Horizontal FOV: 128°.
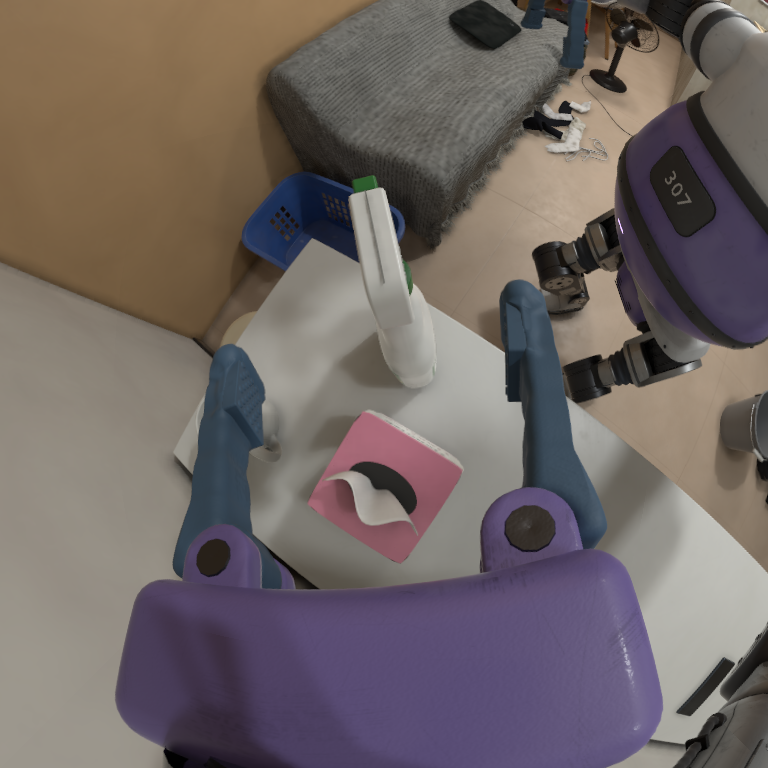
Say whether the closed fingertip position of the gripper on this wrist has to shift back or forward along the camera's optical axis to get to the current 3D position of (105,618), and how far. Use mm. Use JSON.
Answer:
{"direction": "forward", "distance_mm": 44}

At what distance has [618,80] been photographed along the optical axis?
1.248m

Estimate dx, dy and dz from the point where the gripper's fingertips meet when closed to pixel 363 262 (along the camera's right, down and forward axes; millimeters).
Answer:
(-7, -52, 54)

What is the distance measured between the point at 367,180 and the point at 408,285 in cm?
7.7

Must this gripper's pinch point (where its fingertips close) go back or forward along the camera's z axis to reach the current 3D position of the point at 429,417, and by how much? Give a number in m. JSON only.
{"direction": "forward", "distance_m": 0.301}

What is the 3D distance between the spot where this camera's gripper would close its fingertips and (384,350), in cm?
19.9

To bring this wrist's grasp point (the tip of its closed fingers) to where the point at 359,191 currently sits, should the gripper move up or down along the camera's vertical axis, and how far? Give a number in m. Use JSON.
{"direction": "up", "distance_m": 0.105}

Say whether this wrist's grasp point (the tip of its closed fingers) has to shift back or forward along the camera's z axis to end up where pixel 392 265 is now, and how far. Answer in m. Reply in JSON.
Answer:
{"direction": "forward", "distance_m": 0.051}

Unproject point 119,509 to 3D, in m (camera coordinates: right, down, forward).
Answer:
(-0.321, 0.153, 0.311)

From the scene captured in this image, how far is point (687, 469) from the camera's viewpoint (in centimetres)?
102.0

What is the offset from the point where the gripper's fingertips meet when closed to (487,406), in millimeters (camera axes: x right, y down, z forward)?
(137, 47, 291)

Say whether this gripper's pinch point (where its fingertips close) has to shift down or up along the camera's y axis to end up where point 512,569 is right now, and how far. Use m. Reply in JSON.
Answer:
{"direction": "down", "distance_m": 0.044}

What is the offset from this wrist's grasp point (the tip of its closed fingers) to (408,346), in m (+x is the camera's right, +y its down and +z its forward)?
(0.027, -0.015, 0.169)

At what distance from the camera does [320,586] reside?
427 millimetres

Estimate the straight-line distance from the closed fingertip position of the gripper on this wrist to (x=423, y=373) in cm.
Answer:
21.5

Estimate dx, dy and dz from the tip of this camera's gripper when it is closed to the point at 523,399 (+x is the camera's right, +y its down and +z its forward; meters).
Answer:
(0.045, 0.022, -0.042)

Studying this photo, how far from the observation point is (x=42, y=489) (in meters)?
0.229

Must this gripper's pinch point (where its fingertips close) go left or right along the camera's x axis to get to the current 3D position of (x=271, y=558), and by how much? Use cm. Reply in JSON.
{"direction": "left", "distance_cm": 2.3}

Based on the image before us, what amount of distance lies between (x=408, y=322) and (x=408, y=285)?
0.030m

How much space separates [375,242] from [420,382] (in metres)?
0.226
